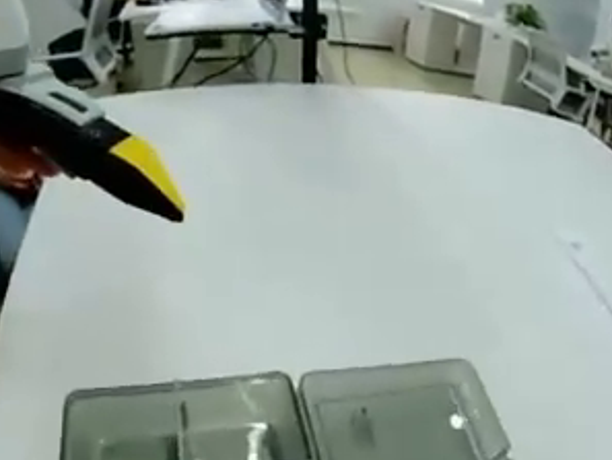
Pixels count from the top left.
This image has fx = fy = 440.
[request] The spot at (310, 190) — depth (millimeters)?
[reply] Somewhere near 450 millimeters.
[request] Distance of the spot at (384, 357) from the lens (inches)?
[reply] 11.2 inches from the camera.
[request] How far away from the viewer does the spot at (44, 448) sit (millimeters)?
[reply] Around 190 millimeters.
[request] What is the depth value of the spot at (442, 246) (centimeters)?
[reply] Close to 40.2 centimeters.
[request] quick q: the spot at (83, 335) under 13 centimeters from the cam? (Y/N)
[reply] N
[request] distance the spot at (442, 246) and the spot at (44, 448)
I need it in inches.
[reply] Straight line: 14.3 inches.
